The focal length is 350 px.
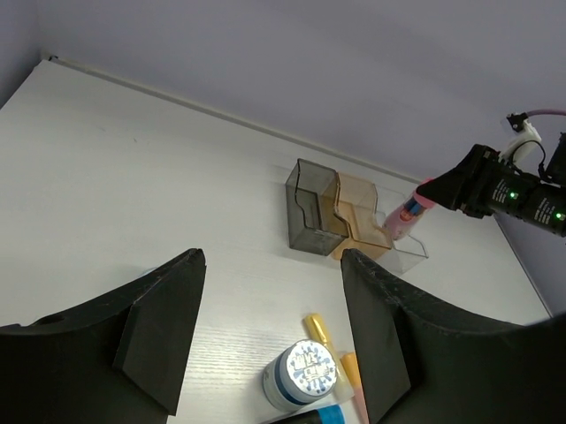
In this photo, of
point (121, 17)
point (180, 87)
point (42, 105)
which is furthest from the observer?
point (180, 87)

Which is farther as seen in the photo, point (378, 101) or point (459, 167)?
point (378, 101)

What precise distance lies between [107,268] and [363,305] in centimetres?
39.7

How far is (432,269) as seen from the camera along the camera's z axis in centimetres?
69.2

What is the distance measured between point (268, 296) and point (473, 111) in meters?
0.630

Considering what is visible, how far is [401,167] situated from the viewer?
888 mm

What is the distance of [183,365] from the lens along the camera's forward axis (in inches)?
4.79

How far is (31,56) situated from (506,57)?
0.885 metres

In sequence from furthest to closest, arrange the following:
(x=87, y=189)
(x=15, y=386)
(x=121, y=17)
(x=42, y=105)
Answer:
1. (x=121, y=17)
2. (x=42, y=105)
3. (x=87, y=189)
4. (x=15, y=386)

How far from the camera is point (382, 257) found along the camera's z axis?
1.934 ft

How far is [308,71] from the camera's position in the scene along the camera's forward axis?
0.683 metres

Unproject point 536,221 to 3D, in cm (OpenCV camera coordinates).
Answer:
(32.2, 0.5, 44.0)

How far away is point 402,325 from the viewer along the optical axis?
2.95 inches

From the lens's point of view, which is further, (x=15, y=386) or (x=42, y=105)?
(x=42, y=105)

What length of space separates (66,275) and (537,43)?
0.879 m

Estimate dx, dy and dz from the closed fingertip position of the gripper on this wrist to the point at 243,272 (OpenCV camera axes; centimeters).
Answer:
(-5.5, 6.4, 35.3)

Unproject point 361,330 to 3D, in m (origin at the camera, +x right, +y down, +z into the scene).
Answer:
(0.025, 0.038, 0.116)

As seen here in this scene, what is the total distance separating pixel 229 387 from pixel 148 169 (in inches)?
13.60

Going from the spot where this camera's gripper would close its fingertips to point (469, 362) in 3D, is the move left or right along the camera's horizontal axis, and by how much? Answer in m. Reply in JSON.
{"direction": "right", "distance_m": 0.033}

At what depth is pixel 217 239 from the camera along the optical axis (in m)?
0.518

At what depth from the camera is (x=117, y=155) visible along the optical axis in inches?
21.09

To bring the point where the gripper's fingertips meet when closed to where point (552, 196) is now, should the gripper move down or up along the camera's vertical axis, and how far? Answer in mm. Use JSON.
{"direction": "up", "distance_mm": 41}

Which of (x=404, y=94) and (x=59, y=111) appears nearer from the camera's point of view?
(x=59, y=111)

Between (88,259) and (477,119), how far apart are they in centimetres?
81.9

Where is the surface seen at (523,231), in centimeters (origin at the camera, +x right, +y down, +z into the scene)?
(64.8, 4.1, 93.3)

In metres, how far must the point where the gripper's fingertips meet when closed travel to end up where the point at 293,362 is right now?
0.267

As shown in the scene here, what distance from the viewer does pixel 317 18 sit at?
0.608m
